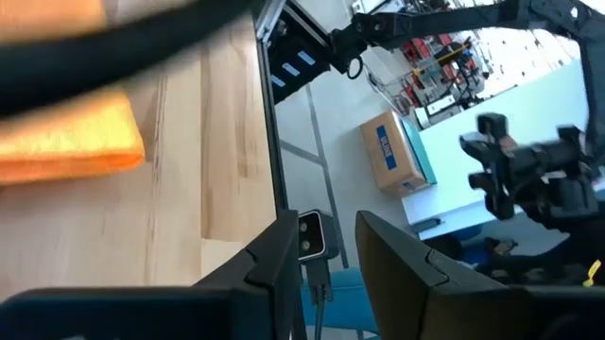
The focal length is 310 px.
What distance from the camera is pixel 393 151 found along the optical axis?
9.674ft

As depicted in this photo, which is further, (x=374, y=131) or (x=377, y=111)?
(x=377, y=111)

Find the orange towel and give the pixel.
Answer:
(72, 142)

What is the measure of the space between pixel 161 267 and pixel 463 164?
3.328m

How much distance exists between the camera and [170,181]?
249mm

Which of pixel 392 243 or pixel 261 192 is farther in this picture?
pixel 261 192

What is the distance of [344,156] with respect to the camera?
267.5 cm

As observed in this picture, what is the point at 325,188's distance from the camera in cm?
218.7

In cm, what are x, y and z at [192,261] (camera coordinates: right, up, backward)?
(-8.8, -6.9, -23.8)

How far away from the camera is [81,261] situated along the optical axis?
0.182 meters

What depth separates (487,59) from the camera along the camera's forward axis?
11.269 ft

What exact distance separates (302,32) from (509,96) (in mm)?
3360

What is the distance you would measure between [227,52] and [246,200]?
19.8cm

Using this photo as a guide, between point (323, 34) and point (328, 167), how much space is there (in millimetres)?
1732

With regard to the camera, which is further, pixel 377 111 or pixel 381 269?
pixel 377 111

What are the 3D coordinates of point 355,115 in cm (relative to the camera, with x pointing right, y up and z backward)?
(54.9, 61.4, -328.8)

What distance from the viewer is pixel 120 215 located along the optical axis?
0.209 metres

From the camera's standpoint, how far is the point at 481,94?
3.393 meters
